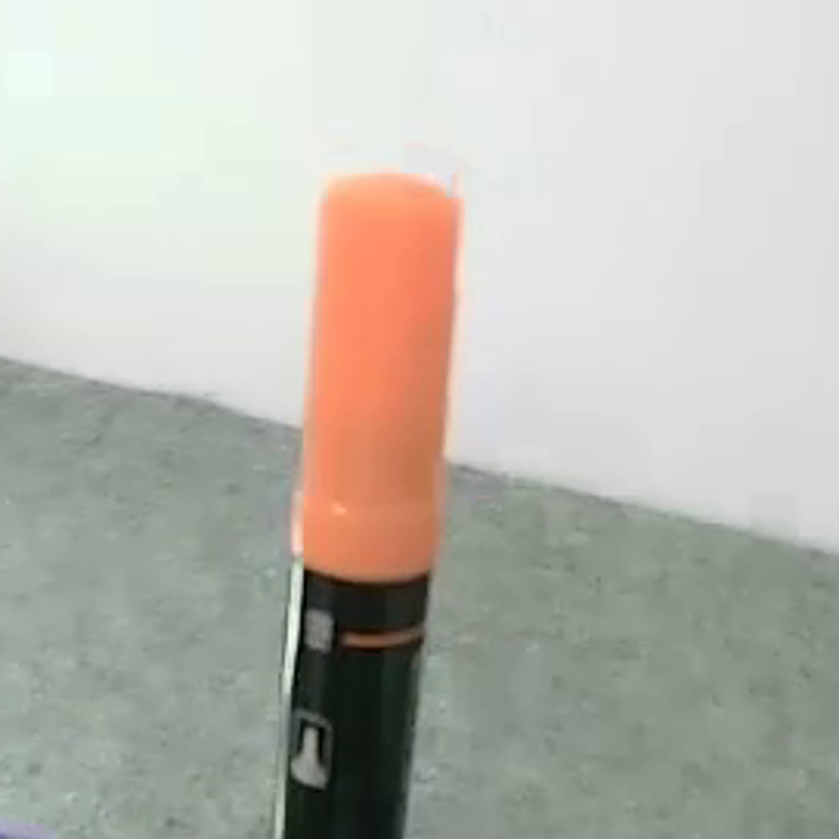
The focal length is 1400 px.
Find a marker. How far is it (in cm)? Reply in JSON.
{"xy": [379, 382], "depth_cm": 10.7}
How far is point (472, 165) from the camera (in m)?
0.52
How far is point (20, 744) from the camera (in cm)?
48.2
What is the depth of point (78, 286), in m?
0.63
